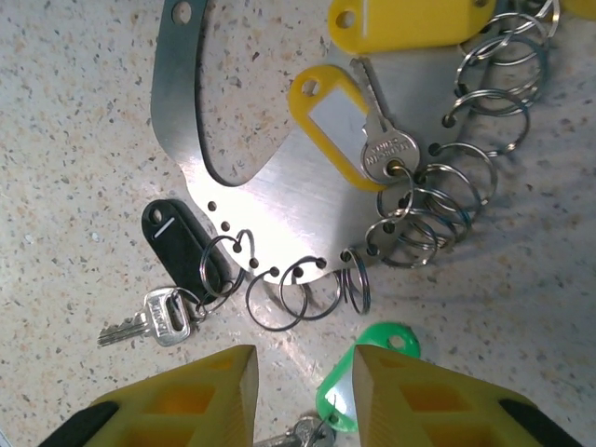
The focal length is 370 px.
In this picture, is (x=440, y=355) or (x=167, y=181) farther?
(x=167, y=181)

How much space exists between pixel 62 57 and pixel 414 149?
156 millimetres

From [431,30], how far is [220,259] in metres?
0.11

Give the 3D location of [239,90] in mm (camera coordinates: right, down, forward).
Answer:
(-23, -52, 138)

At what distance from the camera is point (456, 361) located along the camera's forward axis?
0.13 m

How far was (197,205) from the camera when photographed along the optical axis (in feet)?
0.48

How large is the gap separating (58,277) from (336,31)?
164mm

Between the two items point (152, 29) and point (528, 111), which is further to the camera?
point (152, 29)

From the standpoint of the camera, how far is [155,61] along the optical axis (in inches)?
5.74

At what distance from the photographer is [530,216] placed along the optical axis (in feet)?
0.38

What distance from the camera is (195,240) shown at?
0.475ft

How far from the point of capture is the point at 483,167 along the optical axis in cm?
11.7

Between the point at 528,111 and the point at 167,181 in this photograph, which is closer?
the point at 528,111

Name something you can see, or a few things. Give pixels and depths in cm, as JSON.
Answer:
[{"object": "green-tagged key", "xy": [340, 396], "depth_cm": 13.6}, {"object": "black-tagged key", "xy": [177, 237], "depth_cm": 14.8}]

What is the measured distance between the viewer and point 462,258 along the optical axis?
122 millimetres

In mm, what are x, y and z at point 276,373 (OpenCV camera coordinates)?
(-9, 59, 145)

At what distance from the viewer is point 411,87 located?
0.12 metres

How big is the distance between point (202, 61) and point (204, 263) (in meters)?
0.08
